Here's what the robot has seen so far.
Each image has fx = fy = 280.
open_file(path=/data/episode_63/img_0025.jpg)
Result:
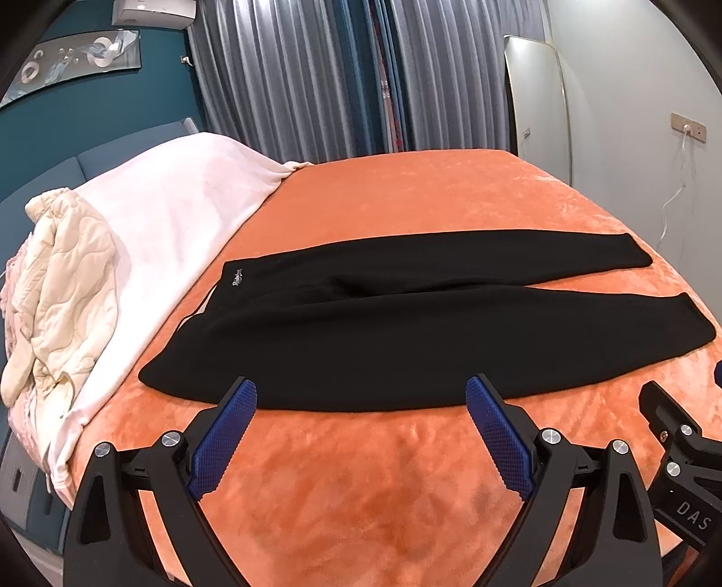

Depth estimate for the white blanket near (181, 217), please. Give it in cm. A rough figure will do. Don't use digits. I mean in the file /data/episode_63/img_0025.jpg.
Sixty-one centimetres.
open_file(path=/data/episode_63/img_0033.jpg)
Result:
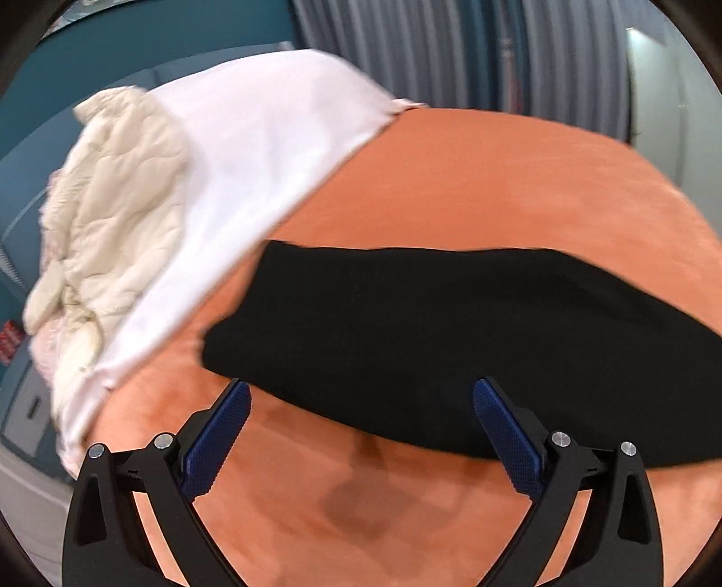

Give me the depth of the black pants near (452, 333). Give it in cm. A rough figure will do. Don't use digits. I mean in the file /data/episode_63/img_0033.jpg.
Twenty centimetres.
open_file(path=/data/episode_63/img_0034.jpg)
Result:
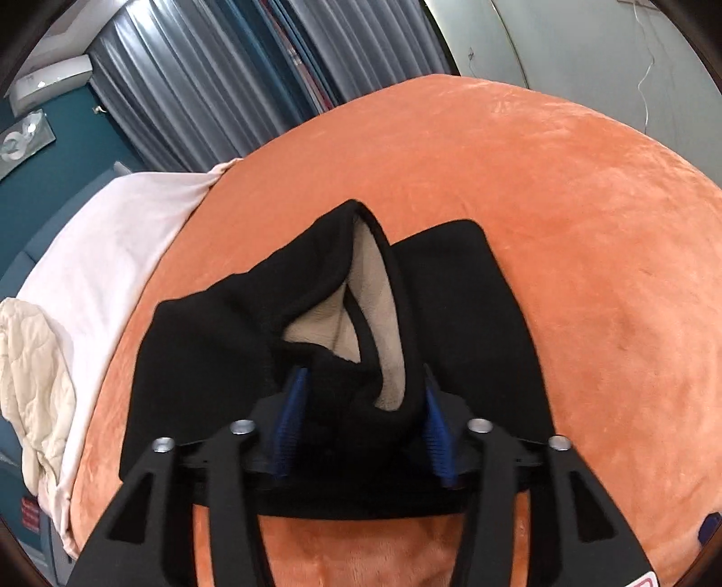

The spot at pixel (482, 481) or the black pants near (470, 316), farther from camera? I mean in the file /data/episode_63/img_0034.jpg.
The black pants near (470, 316).
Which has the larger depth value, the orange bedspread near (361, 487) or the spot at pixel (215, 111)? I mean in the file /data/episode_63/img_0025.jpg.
The spot at pixel (215, 111).
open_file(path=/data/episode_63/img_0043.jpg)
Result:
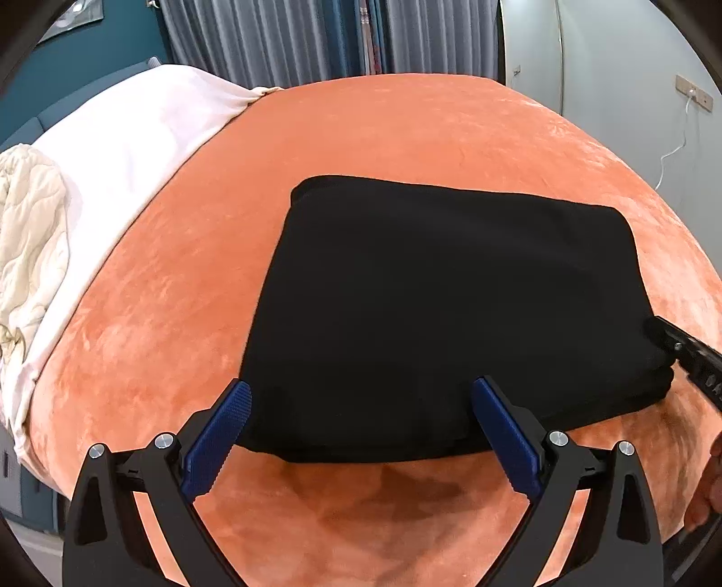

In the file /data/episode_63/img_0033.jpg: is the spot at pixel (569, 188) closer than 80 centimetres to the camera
Yes.
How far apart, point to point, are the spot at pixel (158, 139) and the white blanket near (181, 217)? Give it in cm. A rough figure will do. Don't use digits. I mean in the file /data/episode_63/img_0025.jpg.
One hundred nineteen centimetres.
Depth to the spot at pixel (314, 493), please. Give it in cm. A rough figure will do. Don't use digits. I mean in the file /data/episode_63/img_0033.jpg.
Fifteen centimetres.
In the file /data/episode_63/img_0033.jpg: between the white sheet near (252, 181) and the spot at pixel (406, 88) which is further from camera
The spot at pixel (406, 88).
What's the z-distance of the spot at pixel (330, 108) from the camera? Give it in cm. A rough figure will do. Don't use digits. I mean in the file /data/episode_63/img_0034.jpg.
One hundred forty-nine centimetres.
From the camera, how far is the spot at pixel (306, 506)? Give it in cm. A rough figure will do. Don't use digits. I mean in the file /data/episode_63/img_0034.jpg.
Eleven centimetres.
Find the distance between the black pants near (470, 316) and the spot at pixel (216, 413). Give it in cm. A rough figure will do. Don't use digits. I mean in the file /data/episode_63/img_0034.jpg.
Eighteen centimetres.
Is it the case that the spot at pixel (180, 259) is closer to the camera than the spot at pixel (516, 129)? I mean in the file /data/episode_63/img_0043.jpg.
Yes.
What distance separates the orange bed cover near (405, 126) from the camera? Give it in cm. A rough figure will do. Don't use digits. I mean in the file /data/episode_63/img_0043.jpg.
Forty-five centimetres.
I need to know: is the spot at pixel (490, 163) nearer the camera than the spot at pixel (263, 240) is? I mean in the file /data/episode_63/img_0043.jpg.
No.
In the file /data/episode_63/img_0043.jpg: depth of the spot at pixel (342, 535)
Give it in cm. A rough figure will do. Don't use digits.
Eleven centimetres.
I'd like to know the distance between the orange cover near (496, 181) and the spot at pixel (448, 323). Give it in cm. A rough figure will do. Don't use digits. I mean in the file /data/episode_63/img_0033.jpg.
Thirty-seven centimetres.
